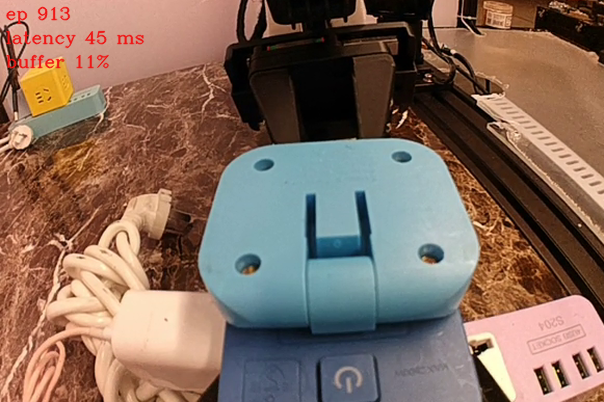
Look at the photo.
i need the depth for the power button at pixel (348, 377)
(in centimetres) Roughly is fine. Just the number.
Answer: 7
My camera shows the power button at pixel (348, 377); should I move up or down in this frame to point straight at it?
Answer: up
